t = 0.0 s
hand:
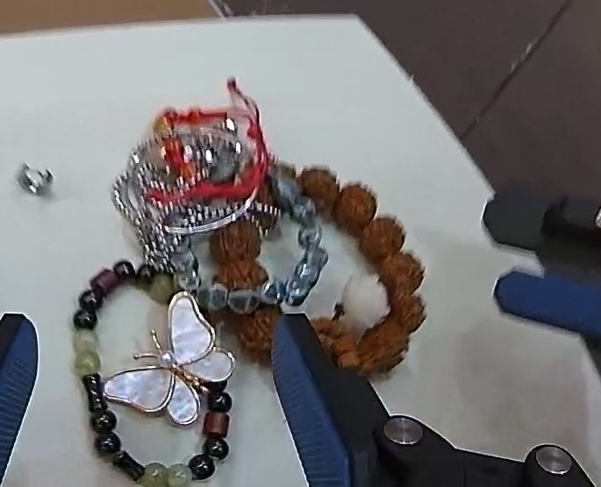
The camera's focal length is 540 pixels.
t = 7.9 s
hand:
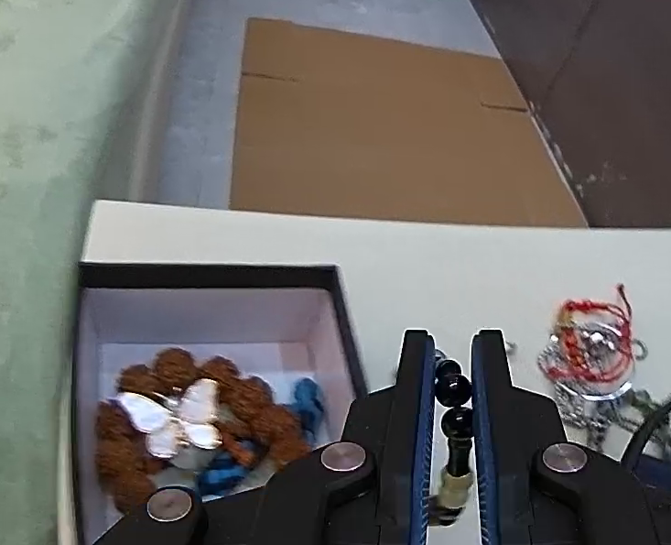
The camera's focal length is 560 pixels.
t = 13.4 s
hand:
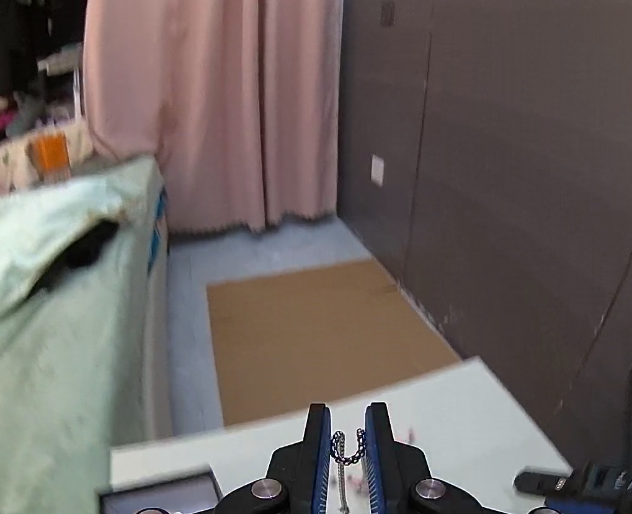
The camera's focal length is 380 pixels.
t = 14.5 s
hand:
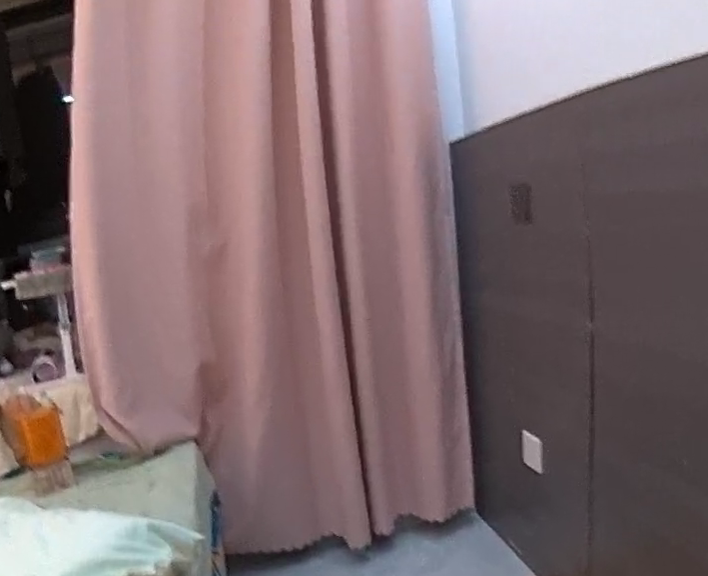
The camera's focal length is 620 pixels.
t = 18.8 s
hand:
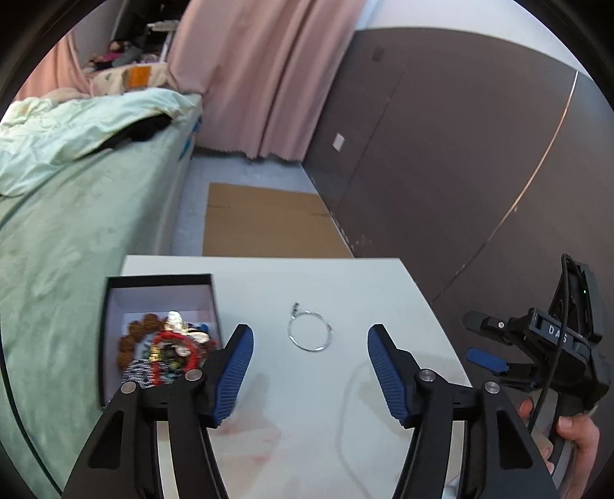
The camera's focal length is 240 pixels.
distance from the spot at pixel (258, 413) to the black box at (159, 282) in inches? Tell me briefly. 5.6 inches
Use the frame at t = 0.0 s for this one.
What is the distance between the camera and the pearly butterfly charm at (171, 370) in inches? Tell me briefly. 6.3 inches, roughly.
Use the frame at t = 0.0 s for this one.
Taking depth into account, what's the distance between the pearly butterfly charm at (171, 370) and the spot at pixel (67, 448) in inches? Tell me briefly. Roughly 1.6 inches in a straight line.
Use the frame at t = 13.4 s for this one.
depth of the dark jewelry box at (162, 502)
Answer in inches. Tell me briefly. I'd estimate 9.6 inches.
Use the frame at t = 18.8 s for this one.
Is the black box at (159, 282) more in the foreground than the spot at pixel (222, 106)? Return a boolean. true
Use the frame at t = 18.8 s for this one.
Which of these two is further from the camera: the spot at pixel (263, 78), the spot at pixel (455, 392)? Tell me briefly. I think the spot at pixel (263, 78).
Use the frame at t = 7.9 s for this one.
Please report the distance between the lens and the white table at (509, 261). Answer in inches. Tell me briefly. The camera is 12.4 inches from the white table at (509, 261).
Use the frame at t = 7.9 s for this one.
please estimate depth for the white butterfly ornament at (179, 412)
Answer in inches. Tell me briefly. I'd say 8.0 inches.
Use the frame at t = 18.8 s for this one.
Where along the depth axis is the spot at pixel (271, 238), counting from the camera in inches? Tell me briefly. 39.6 inches or so.
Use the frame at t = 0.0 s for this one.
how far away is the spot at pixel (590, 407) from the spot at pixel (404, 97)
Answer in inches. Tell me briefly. approx 7.7 inches
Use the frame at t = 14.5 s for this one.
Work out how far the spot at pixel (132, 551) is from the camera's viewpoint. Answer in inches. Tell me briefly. About 31.4 inches from the camera.
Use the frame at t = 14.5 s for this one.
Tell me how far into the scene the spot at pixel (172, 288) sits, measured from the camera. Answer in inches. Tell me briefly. It's roughly 59.7 inches from the lens.
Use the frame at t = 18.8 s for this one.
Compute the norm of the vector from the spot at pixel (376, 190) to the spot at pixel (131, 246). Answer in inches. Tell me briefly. My estimate is 36.3 inches.
